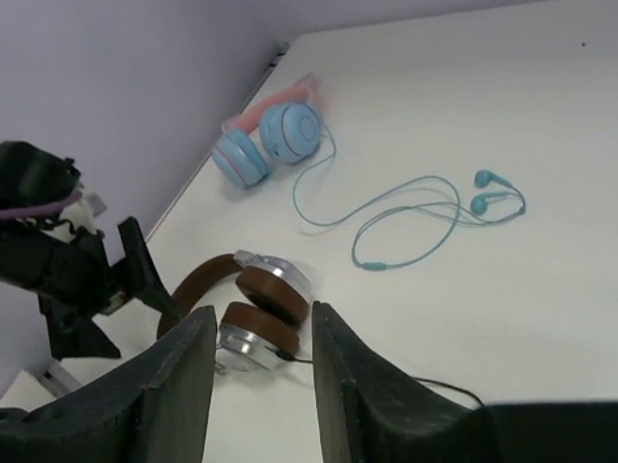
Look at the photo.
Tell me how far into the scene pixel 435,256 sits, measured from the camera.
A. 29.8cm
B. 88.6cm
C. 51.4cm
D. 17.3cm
C
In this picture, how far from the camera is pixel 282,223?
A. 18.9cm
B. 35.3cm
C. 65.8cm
C
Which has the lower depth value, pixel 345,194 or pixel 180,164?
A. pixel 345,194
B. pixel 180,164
A
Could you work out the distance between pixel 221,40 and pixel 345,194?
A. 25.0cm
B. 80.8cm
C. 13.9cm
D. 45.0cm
D
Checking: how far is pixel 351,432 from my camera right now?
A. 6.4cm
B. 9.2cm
A
